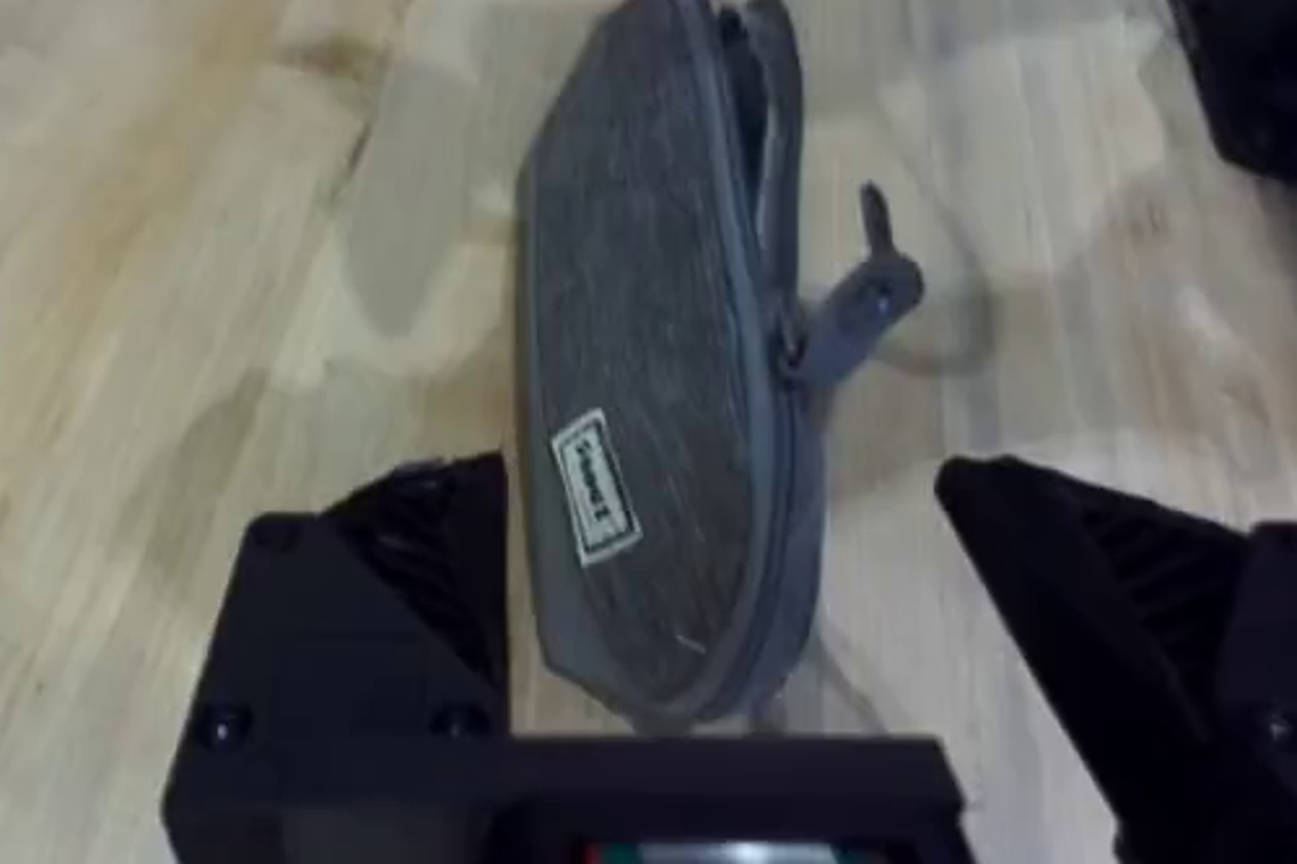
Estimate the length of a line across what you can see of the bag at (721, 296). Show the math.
Real size ≈ 19.6 cm
Endpoints: (721, 9), (721, 714)
Size in pixels = 714 - 9 = 705 px
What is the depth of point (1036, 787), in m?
0.274
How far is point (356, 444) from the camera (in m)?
0.289
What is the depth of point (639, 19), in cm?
29.3
